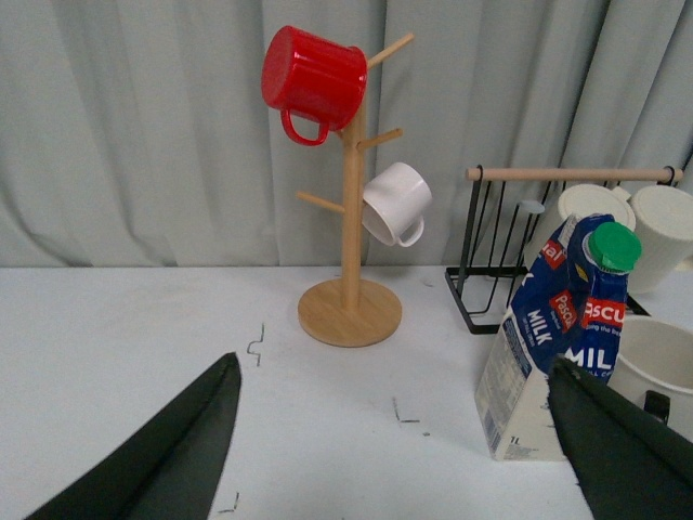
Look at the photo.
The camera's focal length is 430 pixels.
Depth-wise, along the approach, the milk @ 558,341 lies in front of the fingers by 15.6 centimeters.
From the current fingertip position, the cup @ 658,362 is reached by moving 28.6 centimeters right, 21.0 centimeters down and 22.6 centimeters forward.
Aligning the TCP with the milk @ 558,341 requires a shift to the right.
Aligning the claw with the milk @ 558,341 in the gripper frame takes 13.9 centimeters right and 12.6 centimeters down.
